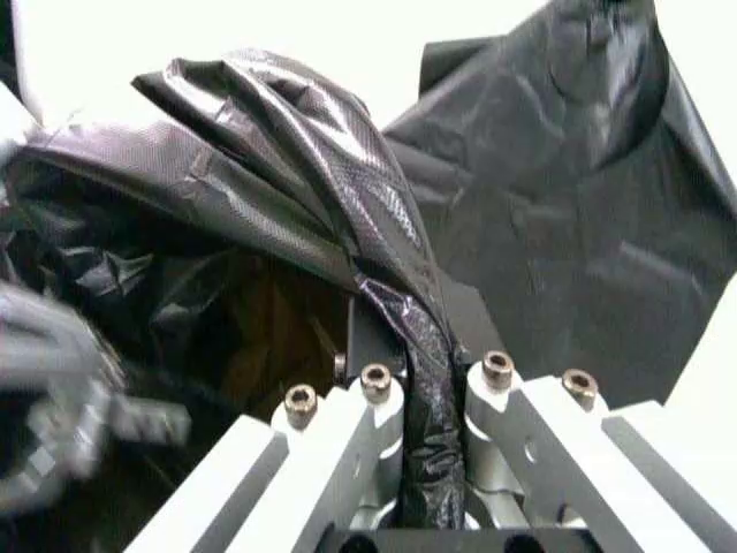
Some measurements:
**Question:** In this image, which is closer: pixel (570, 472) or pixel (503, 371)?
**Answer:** pixel (570, 472)

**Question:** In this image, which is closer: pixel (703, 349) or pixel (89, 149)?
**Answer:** pixel (89, 149)

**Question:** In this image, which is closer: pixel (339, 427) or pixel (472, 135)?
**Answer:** pixel (339, 427)

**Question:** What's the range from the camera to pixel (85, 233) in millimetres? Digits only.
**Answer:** 149

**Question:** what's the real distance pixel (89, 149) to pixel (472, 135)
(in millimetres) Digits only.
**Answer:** 264

